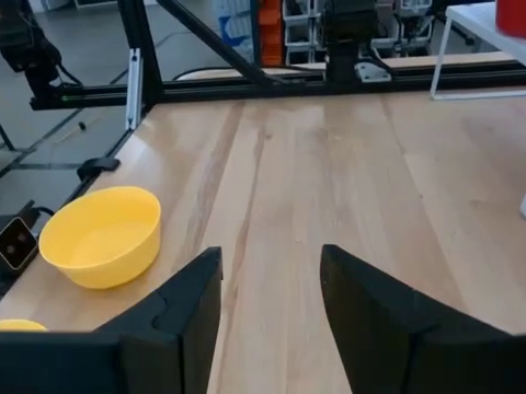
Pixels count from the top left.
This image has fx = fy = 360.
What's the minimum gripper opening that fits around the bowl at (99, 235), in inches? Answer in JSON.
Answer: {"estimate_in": 4.5}
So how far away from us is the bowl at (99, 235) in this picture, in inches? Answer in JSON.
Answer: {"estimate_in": 15.5}
